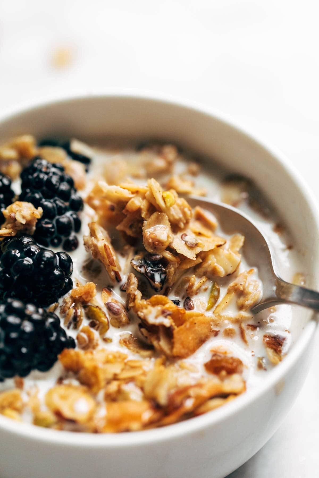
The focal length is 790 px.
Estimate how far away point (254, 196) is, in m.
0.233
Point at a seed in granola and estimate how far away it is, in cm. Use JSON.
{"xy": [213, 296], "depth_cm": 20.4}
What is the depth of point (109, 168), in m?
0.237
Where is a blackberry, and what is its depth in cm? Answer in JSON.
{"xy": [52, 203], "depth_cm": 21.0}
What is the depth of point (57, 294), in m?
0.198
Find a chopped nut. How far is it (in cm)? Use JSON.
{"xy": [102, 250], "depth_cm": 20.5}
